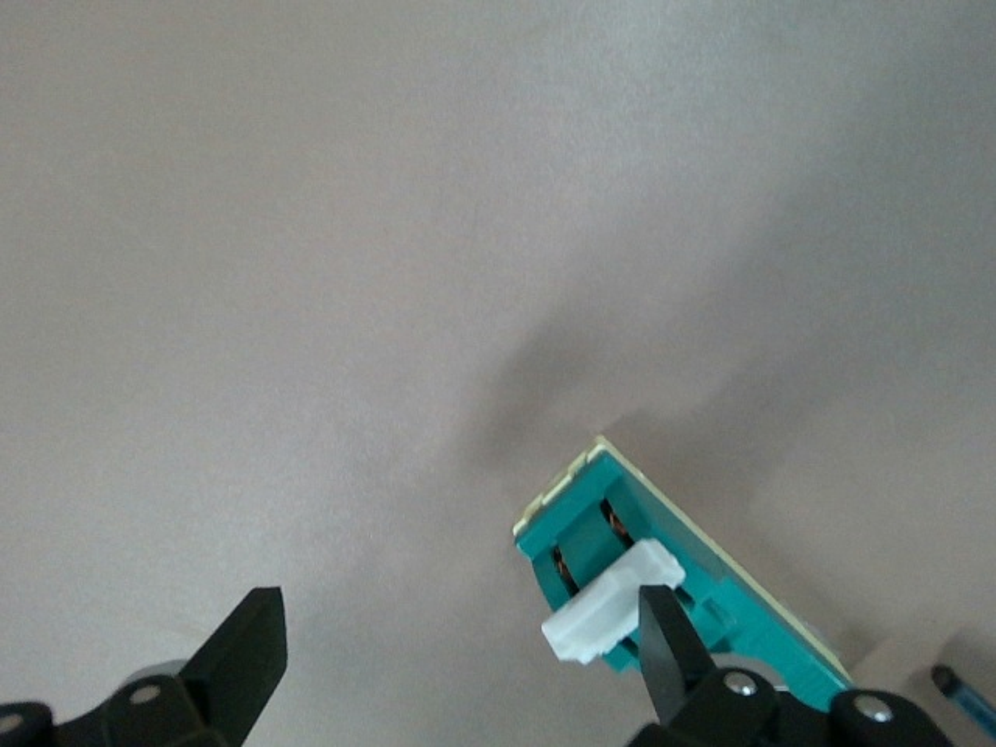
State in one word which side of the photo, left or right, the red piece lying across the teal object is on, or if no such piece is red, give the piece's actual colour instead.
White

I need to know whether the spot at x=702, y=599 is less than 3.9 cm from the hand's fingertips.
No

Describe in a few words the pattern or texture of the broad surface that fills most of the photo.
plain with a fine grain

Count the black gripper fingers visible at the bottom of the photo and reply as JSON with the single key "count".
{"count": 2}

